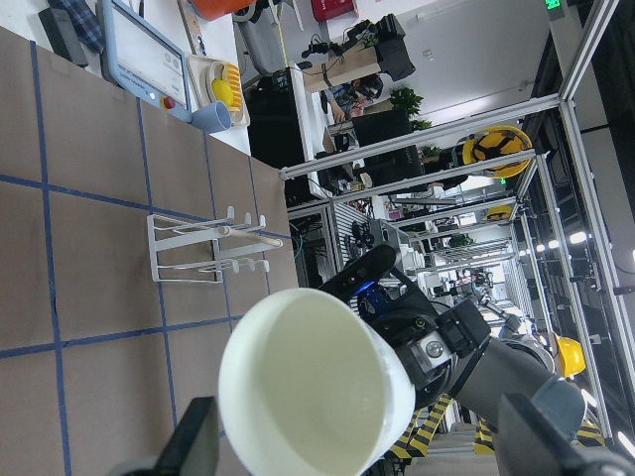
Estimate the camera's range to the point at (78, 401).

about 672 millimeters

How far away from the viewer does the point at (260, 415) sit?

about 180 millimeters

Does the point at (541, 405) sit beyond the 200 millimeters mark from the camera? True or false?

true

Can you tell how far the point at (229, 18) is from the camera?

about 1626 millimeters

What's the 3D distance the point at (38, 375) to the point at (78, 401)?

about 79 millimeters

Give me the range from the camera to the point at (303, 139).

about 2278 millimeters

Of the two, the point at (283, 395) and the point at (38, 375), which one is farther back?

the point at (38, 375)

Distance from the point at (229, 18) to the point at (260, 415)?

about 1705 millimeters

